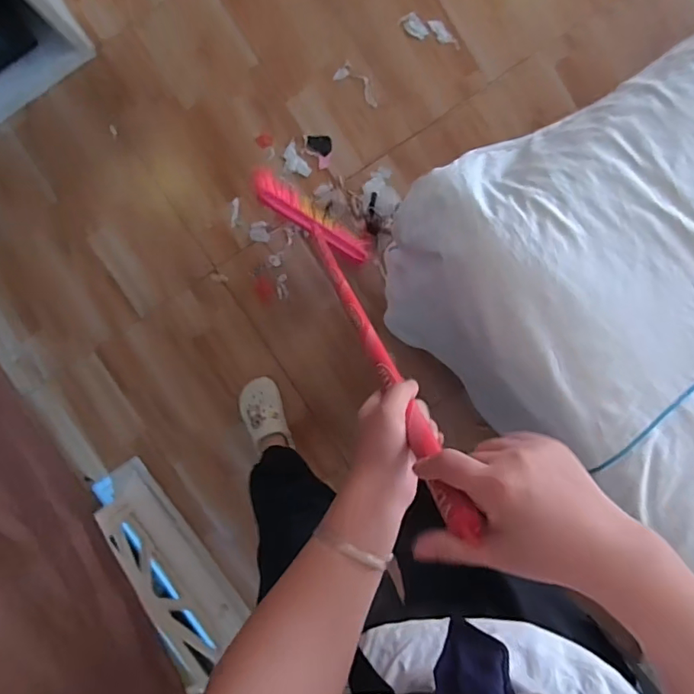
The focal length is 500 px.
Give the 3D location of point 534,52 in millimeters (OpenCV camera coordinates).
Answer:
(455, -714, 1199)

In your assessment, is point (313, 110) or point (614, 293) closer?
point (614, 293)

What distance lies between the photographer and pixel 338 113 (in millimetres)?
1210

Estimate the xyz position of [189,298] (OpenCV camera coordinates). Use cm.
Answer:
(-39.6, -12.2, 124.4)

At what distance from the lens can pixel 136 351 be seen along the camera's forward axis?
48.97 inches

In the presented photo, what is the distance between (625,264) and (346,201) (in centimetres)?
67.5

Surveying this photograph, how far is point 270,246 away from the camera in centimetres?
123.1

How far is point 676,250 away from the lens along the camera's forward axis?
0.72 m

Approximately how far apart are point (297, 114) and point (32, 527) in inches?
42.10

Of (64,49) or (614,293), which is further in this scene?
(64,49)

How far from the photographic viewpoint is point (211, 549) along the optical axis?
1277 millimetres

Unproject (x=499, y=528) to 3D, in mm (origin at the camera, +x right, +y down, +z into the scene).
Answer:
(97, 115, 316)

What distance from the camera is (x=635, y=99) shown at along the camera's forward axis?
2.435 ft

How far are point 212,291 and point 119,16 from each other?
0.69 m

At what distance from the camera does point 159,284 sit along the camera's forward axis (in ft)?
4.07

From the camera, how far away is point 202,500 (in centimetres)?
126.9

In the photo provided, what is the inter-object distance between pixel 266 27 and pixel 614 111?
0.85 m

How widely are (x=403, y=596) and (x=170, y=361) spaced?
82.7 centimetres

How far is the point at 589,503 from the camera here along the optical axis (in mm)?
314

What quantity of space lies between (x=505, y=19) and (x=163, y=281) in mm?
1053
